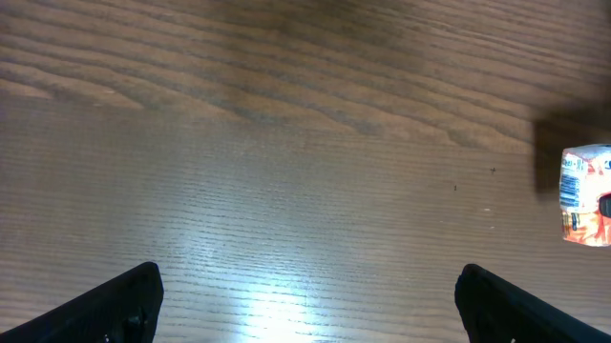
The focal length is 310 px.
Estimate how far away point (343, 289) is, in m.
0.265
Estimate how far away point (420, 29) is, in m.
0.245
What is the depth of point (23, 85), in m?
0.212
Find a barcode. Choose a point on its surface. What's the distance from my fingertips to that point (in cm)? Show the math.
Where the fingertips would meet: at (304, 281), depth ≈ 9.5 cm
Barcode: at (569, 181), depth ≈ 23.2 cm
Ahead = object depth - fingertip depth = 23.2 - 9.5 = 13.7 cm
Right of the fingertips ≈ 19.9 cm
Down from the fingertips ≈ -2.7 cm
Straight-line distance = √(ahead² + right² + down²) = √(13.7² + 19.9² + (-2.7)²) = 24.3 cm
